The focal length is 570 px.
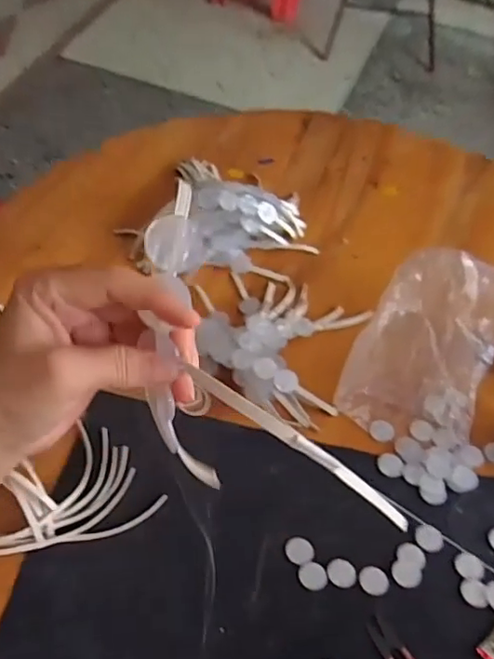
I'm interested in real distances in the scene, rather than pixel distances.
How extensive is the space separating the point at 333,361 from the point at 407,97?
178.2cm

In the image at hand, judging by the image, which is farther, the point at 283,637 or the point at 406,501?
the point at 406,501

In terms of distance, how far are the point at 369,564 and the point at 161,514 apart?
0.207 metres

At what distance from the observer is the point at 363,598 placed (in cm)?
48.9

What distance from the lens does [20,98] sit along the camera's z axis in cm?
201.2

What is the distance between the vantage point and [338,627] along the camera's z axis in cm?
46.9

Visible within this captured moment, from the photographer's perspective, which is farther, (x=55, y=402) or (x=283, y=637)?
(x=283, y=637)

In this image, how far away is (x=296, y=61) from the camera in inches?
94.80

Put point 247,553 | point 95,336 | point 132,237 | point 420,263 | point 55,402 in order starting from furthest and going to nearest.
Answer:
point 132,237, point 420,263, point 247,553, point 95,336, point 55,402

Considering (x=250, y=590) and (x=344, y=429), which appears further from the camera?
(x=344, y=429)

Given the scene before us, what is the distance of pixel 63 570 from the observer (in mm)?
481

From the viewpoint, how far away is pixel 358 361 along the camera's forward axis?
617 millimetres

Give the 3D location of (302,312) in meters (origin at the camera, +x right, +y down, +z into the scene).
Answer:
(0.064, -0.010, 0.694)

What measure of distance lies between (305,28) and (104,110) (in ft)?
2.926

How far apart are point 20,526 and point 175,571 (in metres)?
0.147

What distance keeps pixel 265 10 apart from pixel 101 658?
253.4 centimetres

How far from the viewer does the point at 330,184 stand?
86.4 centimetres

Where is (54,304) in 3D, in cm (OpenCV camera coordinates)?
(-8.6, -0.8, 25.5)

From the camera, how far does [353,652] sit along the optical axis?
1.498 ft

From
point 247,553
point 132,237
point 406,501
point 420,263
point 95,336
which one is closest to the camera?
point 95,336

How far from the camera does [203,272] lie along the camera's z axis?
733 mm

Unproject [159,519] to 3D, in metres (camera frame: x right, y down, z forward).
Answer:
(-0.086, 0.189, 0.523)

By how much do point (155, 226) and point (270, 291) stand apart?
44.7 cm
